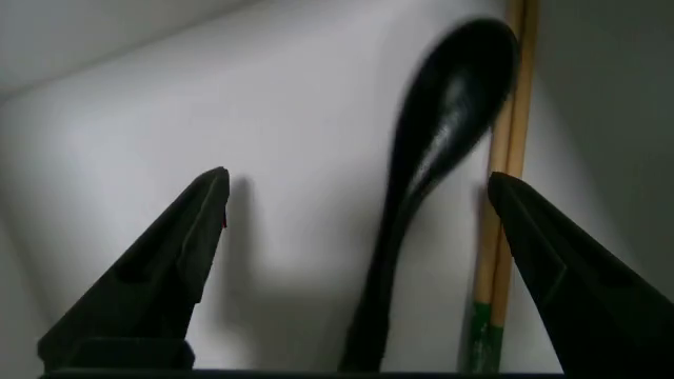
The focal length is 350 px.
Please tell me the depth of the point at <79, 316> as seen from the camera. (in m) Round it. The point at <79, 316> sits about 0.07 m away.
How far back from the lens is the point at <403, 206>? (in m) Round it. I'd estimate 0.15 m.
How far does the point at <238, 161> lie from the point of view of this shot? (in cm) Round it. It's roughly 15 cm from the lens.
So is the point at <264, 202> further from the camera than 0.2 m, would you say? no
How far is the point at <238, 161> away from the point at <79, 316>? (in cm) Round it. Just about 10 cm.
